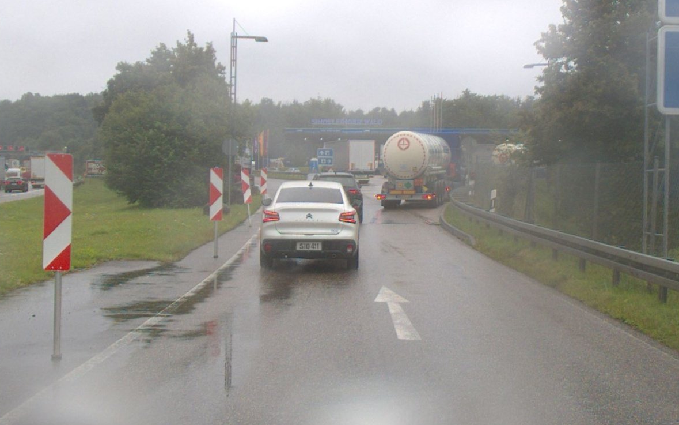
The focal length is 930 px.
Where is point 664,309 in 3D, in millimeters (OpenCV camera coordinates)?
(3784, 1073, 10764)

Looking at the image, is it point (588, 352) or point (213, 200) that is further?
point (213, 200)

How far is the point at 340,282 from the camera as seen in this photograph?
15222 millimetres

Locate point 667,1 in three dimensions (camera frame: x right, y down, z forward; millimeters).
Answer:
(4937, -3030, 13851)

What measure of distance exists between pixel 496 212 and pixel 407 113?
17708 mm

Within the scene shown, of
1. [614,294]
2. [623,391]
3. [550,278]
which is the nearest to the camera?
[623,391]

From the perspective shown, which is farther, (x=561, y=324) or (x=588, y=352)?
(x=561, y=324)

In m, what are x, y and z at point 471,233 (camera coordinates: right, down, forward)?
(3.37, 0.52, 23.60)

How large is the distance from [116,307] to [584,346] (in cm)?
446

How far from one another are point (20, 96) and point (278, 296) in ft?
25.7

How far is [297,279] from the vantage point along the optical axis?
1554cm

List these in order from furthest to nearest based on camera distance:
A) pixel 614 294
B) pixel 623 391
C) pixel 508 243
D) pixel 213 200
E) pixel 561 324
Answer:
pixel 508 243 → pixel 213 200 → pixel 614 294 → pixel 561 324 → pixel 623 391

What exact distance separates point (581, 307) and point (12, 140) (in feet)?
24.5

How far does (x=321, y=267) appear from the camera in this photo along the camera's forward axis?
15552 millimetres

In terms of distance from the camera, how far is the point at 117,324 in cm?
836

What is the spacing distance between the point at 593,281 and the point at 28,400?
9010 millimetres

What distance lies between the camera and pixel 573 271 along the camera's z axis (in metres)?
15.3

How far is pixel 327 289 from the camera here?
15.5m

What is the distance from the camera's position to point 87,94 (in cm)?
829

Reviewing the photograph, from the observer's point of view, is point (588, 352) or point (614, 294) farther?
point (614, 294)

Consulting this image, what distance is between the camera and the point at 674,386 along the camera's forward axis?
7.37m

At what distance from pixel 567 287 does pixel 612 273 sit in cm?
131

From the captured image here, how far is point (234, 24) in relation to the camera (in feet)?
59.9
